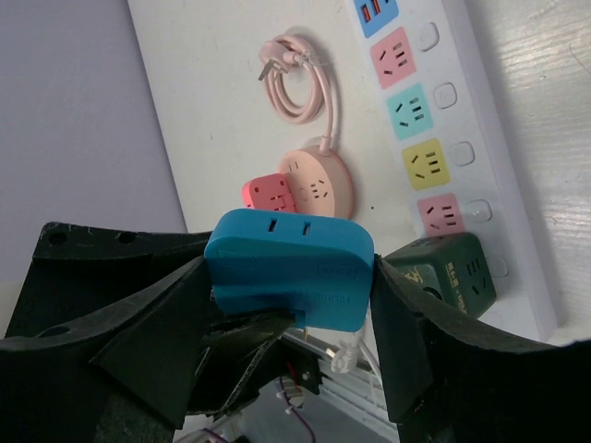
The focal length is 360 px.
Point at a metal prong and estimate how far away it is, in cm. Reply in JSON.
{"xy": [270, 65], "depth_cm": 37.9}
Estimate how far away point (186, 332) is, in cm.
11.5
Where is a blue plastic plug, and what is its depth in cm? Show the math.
Pixel: (302, 263)
Endpoints: (206, 260), (371, 278)
Apparent size = sqrt((371 - 206)^2 + (278 - 260)^2) = 166 px
Actual size: about 6.2 cm
Distance from the camera = focal length * actual size / apparent size = 360 * 6.2 / 166 = 13.4 cm
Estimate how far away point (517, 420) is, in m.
0.05
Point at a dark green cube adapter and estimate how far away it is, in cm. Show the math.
Pixel: (448, 265)
Endpoints: (413, 242), (493, 287)
Apparent size = sqrt((493 - 413)^2 + (287 - 242)^2) = 92 px
Actual size: about 6.3 cm
Distance from the camera = focal length * actual size / apparent size = 360 * 6.3 / 92 = 24.7 cm
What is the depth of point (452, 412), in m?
0.07
